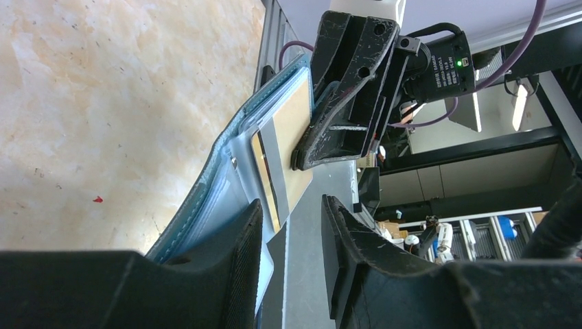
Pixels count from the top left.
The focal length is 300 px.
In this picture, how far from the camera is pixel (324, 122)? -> about 0.2 m
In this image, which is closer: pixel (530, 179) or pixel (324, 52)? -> pixel (324, 52)
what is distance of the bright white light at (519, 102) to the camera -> about 4.2 m
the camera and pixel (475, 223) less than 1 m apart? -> no
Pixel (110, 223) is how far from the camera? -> about 0.2 m
